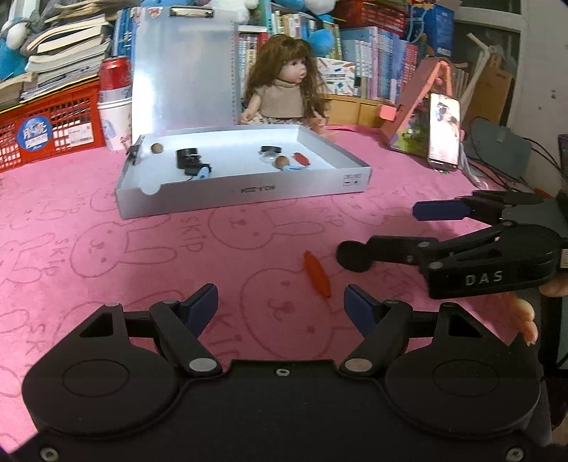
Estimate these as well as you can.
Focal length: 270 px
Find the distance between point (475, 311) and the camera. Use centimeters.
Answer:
18.0 centimeters
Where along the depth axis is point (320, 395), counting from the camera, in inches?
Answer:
2.0 inches
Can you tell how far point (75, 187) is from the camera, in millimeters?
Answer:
295 millimeters
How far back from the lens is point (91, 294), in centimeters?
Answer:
15.9 centimeters
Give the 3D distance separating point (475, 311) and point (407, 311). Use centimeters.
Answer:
16.0 centimeters
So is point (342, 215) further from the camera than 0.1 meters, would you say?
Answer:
yep
